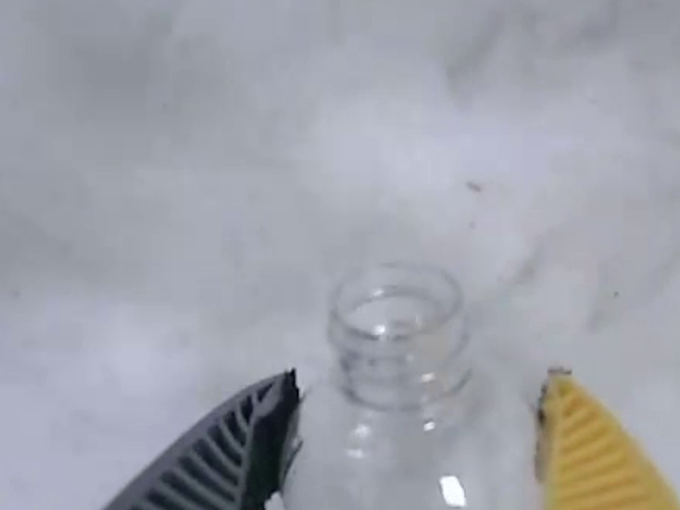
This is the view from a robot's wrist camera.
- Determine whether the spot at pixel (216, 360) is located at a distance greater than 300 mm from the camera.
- No
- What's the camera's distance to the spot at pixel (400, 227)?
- Roughly 136 mm
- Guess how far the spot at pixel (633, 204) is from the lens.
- Roughly 133 mm
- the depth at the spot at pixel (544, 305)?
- Roughly 142 mm
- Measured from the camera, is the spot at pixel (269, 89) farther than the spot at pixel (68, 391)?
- No
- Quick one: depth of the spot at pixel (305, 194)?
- Roughly 134 mm
